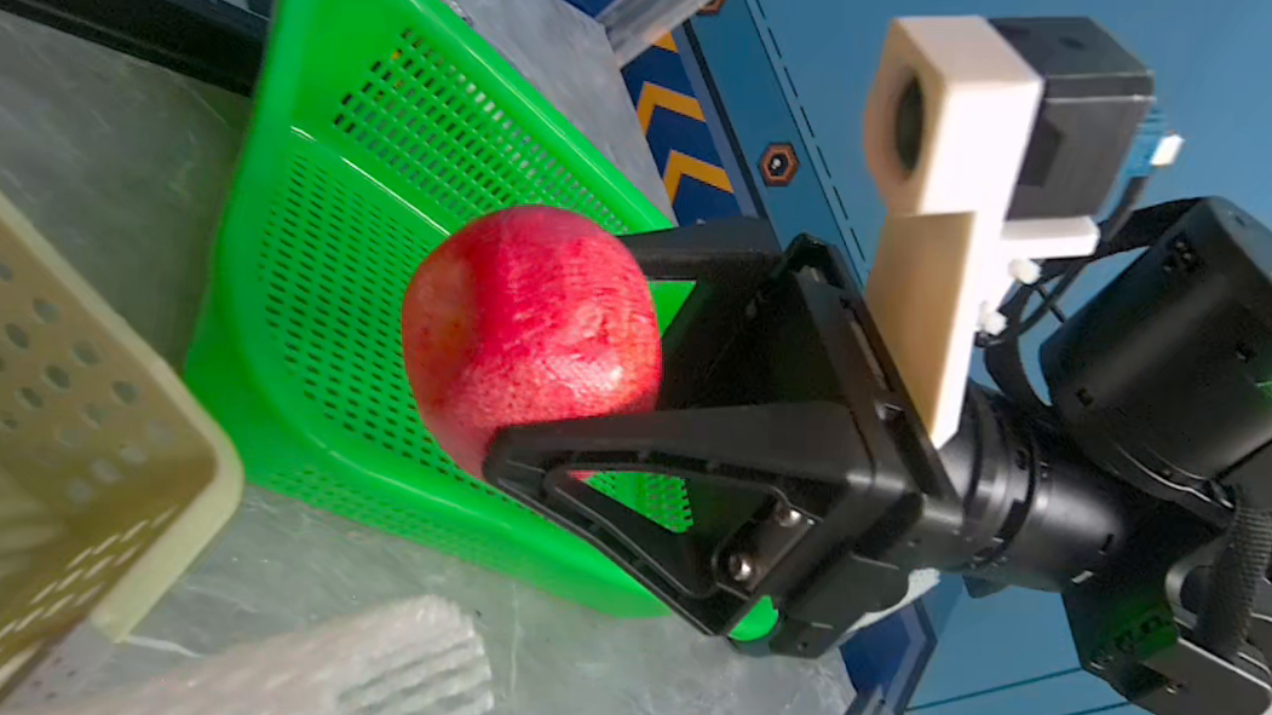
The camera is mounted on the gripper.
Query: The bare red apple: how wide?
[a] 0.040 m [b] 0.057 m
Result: [b] 0.057 m
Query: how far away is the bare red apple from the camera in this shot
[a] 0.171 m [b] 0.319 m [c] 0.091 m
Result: [a] 0.171 m
